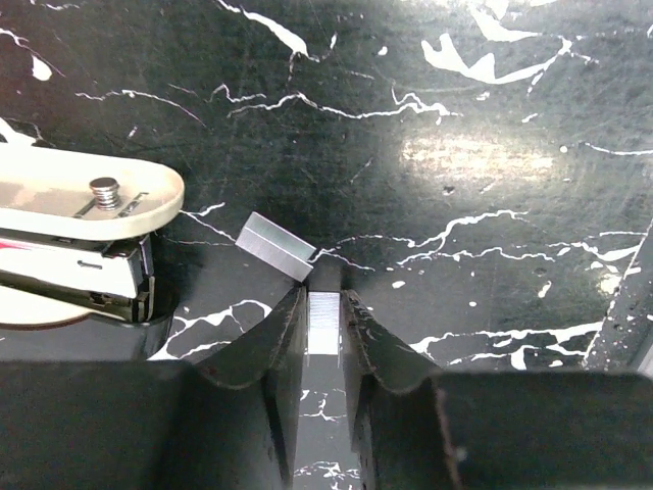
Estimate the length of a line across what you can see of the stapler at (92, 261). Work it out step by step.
True size ~ 5.3 cm
Edge pixels: (92, 155), (92, 319)
Apparent size = 319 - 155 = 164 px
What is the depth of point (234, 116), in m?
0.121
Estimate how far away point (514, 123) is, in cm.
11.8
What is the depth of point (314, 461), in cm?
20.3
